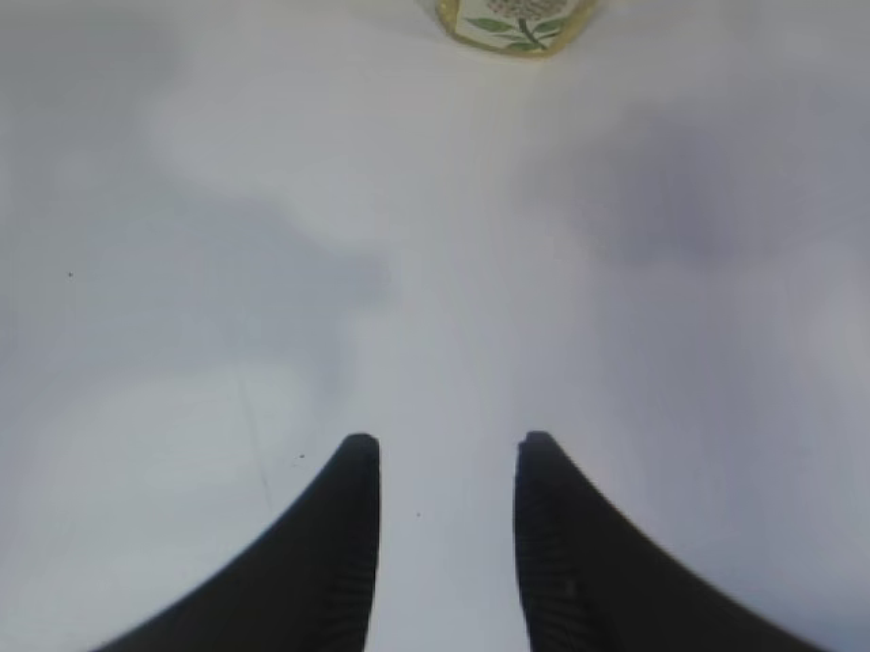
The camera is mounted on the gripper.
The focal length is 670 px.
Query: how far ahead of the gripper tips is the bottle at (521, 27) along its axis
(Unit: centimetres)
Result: Looks like 16.8 cm.
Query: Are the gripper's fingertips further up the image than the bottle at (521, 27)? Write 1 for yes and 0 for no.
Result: 0.
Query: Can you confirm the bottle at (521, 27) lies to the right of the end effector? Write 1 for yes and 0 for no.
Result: 1
